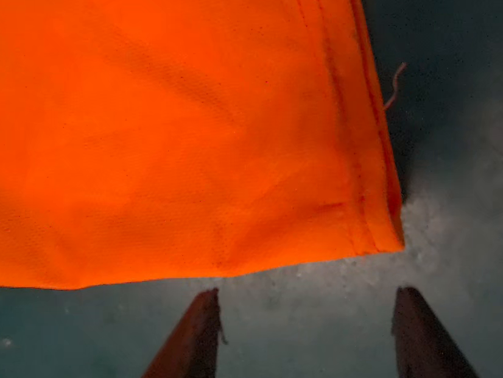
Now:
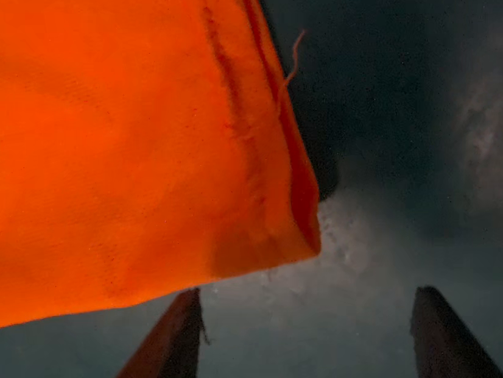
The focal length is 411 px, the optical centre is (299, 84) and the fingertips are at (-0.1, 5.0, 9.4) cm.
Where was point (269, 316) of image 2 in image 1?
[344, 302]
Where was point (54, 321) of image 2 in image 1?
[166, 283]
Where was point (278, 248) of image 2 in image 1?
[371, 239]
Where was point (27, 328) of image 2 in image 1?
[142, 286]
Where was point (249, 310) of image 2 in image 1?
[327, 295]
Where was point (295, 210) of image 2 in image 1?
[389, 209]
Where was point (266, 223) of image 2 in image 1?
[362, 217]
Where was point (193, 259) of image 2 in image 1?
[293, 242]
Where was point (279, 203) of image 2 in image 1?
[374, 201]
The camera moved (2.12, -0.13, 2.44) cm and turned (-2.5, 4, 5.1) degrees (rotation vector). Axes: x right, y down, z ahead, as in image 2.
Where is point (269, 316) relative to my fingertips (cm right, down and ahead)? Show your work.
Match in image 1: (344, 302)
Lens distortion: small
Corrected for the turn = (344, 302) rotated by (2.5, -4, -5.1) degrees = (332, 275)
Shift in x = 332 - 269 = 63 px
Pixels from centre = 332 - 299 = 33 px
Depth = (focal length * move right - pixels from centre * move ahead) / shift = (411 * 2.12 - 33 * 2.44) / 63 = (871.32 - 80.52) / 63 = 790.8 / 63 = 12.6 cm
Right of the camera ~ -0.9 cm
Down from the camera ~ 6.7 cm
From the fingertips = (right, down, depth) - fingertips = (-0.9, 6.7, 12.6) - (-0.1, 5.0, 9.4) = (-0.8, 1.7, 3.2) cm
Is that point where the fingertips would close? no
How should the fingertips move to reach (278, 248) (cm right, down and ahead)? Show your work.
Match in image 1: (371, 239)
Lens distortion: small
Corrected for the turn = (371, 239) rotated by (2.5, -4, -5.1) degrees = (353, 212)
Shift in x = 353 - 278 = 75 px
Pixels from centre = 353 - 299 = 54 px
Depth = (focal length * move right - pixels from centre * move ahead) / shift = (411 * 2.12 - 54 * 2.44) / 75 = (871.32 - 131.76) / 75 = 739.56 / 75 = 9.9 cm
Right of the camera ~ -0.5 cm
Down from the camera ~ 3.7 cm
From the fingertips = (right, down, depth) - fingertips = (-0.5, 3.7, 9.9) - (-0.1, 5.0, 9.4) = (-0.4, -1.3, 0.5) cm
Is that point where the fingertips would close? maybe
